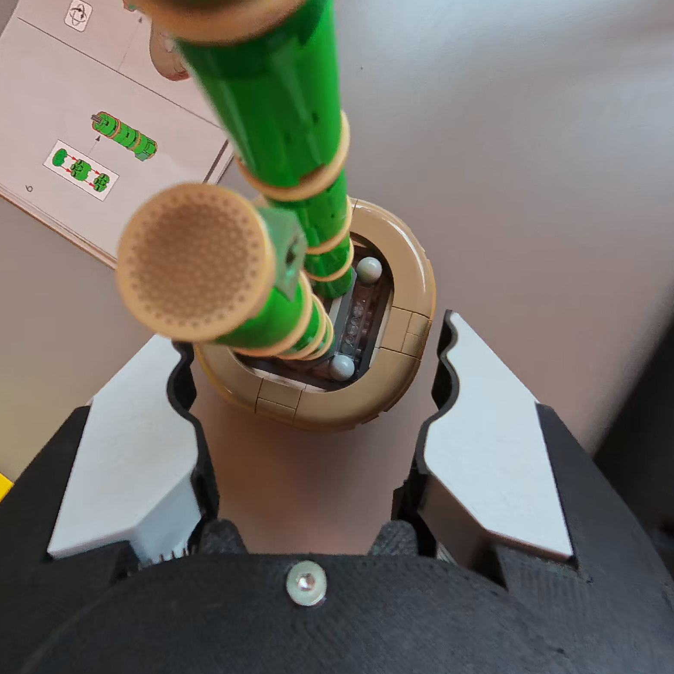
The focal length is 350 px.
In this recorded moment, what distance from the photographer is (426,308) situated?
133 millimetres

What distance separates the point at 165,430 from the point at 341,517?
13.3cm

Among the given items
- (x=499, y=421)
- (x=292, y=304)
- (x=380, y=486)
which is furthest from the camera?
(x=380, y=486)

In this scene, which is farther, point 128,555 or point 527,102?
point 527,102

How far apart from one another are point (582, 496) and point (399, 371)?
0.068 m

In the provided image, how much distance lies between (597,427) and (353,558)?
0.579 ft

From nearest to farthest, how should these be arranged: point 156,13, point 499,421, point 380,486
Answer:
1. point 156,13
2. point 499,421
3. point 380,486

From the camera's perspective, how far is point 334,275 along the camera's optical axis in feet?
0.339

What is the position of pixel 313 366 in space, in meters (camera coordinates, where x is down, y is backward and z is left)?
(0.012, -0.136, 0.009)

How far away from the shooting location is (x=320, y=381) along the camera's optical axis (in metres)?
0.139

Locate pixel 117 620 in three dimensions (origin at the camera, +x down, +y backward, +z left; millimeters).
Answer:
(38, -44, 30)

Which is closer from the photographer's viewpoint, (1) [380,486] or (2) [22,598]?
(2) [22,598]

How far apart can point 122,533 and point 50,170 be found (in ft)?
0.791

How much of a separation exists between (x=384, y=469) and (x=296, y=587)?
0.450 feet

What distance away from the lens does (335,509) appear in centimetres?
18.1

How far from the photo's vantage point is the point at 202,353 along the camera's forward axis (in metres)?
0.136

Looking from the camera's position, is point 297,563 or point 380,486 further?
point 380,486

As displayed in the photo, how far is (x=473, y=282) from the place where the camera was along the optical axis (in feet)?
0.610

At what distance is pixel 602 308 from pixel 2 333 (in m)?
0.334

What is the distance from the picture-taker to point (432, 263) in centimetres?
18.8

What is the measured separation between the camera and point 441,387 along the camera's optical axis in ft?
0.342

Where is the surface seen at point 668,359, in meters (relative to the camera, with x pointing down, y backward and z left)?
(0.010, -0.170, -0.153)

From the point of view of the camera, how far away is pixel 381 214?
13.8 cm
